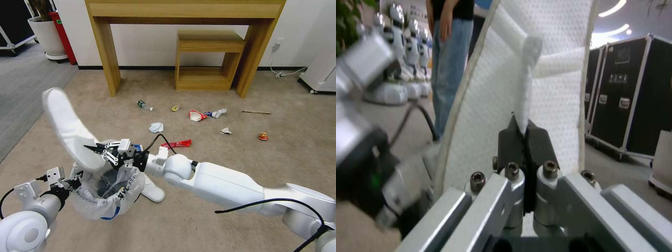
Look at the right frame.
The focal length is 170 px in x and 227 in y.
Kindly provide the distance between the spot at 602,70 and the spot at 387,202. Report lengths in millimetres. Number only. 3180
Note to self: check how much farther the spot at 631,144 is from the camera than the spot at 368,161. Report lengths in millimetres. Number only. 2213
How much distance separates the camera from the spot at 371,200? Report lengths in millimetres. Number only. 139
